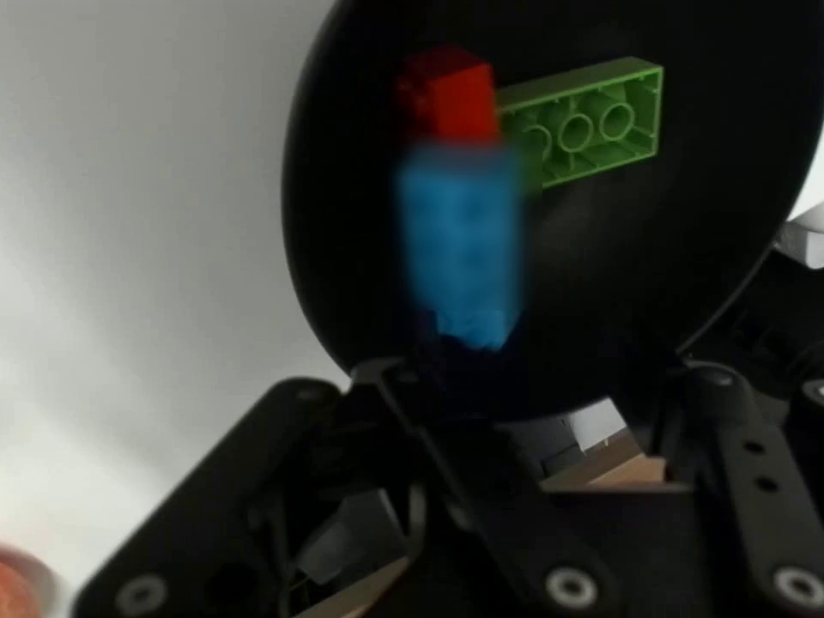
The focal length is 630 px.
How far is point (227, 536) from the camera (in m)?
0.083
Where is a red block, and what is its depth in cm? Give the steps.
Position in the image: (445, 82)
Opposite edges: (400, 101), (493, 91)
Size in pixels = √((493 − 400)² + (101 − 91)²) = 94 px
True size ≈ 2.9 cm
Distance = focal length × true size ÷ size in pixels = 630 × 2.9 ÷ 94 = 19.4 cm
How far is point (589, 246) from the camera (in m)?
0.259
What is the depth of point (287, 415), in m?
0.110
